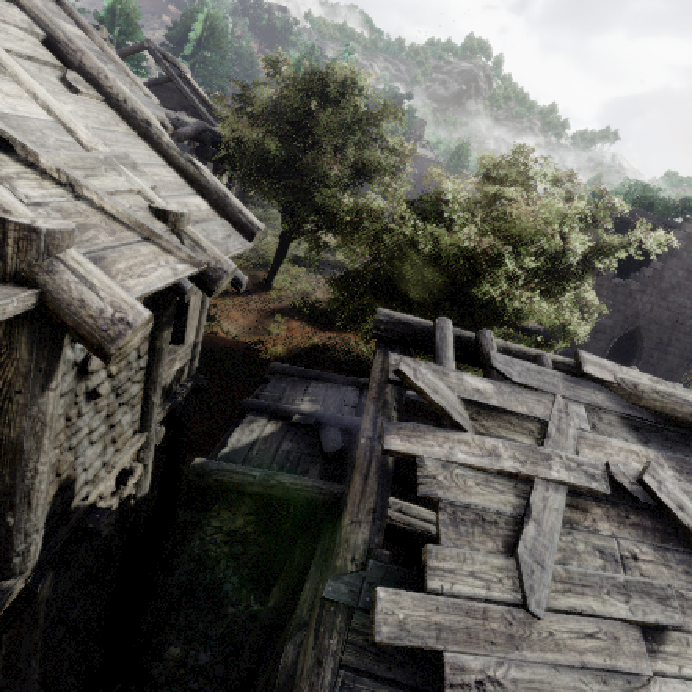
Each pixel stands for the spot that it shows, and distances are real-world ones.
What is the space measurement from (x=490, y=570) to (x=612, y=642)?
1.23m

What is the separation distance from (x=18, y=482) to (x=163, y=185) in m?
4.61

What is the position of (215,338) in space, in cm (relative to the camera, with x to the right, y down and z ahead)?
(-446, -28, 1791)

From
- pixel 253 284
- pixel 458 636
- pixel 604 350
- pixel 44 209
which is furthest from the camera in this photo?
pixel 604 350

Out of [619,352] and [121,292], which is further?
[619,352]

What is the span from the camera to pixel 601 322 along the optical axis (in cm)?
2418

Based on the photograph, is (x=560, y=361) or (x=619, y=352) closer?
(x=560, y=361)

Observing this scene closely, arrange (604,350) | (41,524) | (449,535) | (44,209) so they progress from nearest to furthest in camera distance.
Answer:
(449,535)
(44,209)
(41,524)
(604,350)

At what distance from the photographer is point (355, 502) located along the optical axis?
525 cm

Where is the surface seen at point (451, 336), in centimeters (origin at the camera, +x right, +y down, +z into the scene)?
(129, -12, 601)

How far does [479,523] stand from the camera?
461cm

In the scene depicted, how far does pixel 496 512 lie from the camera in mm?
4734

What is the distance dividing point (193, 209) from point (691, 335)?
84.2ft

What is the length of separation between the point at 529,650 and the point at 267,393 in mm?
7585

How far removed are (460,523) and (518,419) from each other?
153 centimetres

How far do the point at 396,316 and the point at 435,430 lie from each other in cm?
204

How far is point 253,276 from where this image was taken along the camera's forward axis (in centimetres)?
2349

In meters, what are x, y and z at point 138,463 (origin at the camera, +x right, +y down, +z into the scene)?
(-2.85, 1.64, 7.31)

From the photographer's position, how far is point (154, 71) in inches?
2882

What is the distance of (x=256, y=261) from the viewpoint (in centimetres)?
2497

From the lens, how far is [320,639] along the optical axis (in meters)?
4.50

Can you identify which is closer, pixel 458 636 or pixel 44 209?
pixel 458 636

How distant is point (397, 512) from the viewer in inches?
299
